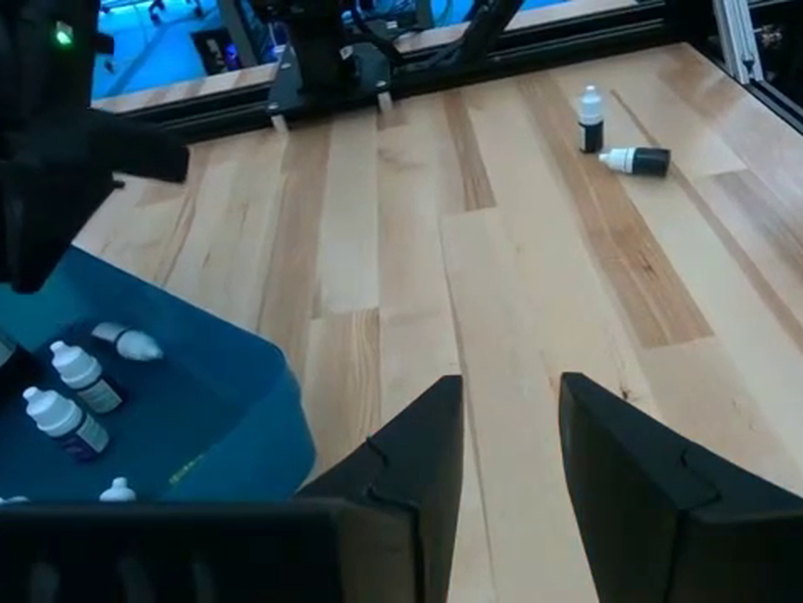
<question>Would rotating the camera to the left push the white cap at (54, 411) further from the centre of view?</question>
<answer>no</answer>
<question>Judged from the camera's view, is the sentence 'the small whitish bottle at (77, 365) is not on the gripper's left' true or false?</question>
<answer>false</answer>
